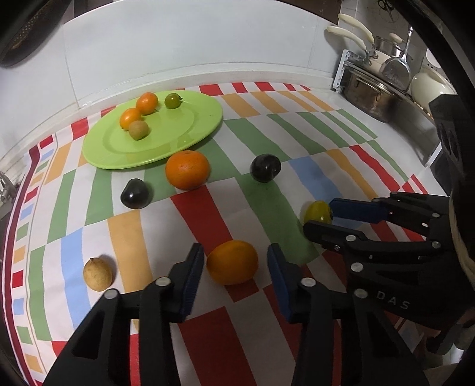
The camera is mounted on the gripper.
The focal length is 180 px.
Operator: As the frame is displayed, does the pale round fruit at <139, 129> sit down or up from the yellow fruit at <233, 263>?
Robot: Up
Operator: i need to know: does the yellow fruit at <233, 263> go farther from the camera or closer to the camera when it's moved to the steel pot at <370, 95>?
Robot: Farther
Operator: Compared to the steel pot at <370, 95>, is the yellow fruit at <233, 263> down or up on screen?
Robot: Down
